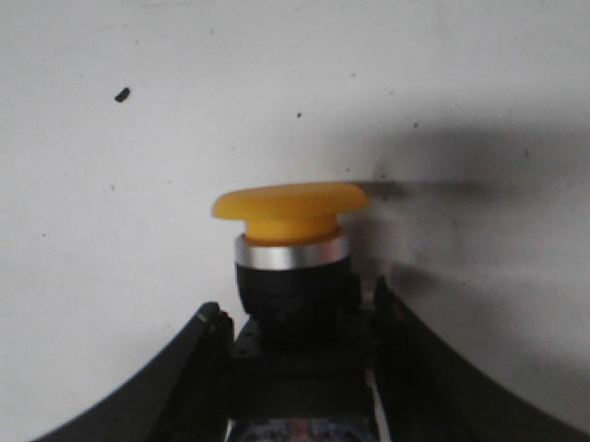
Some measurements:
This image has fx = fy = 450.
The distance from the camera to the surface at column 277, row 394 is 0.101 metres.
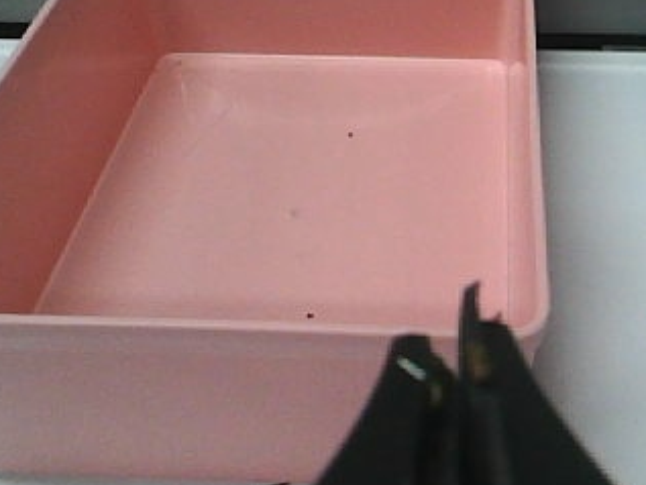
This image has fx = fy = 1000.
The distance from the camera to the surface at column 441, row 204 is 0.519 metres.
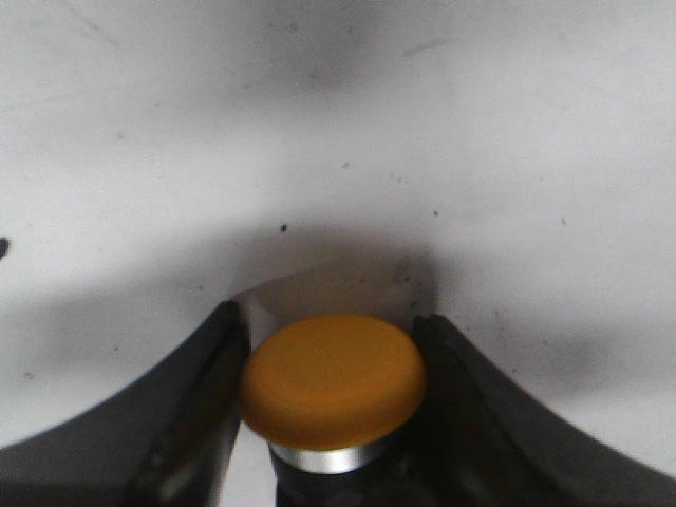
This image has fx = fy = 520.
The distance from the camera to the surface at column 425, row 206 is 0.112 metres.
